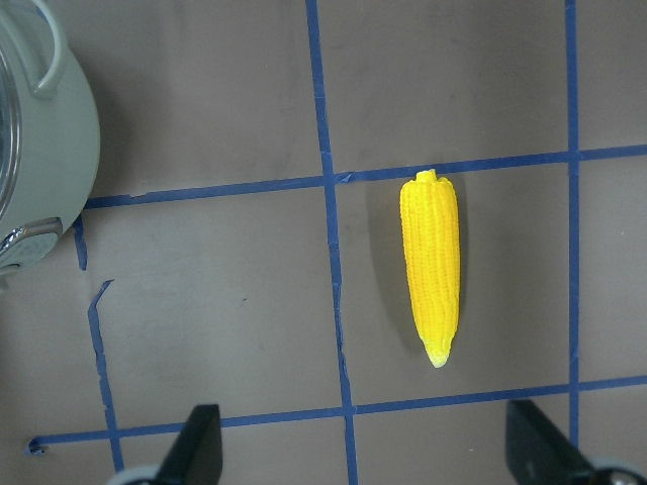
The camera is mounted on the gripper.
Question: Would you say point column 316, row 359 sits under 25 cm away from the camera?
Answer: no

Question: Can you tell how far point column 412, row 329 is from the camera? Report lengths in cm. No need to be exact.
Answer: 48 cm

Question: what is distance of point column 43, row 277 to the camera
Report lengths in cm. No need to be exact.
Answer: 46 cm

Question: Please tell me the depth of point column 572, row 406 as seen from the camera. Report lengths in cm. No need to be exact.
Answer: 50 cm

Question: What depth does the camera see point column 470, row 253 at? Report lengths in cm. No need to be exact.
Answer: 47 cm

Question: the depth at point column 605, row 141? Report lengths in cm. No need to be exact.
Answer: 45 cm

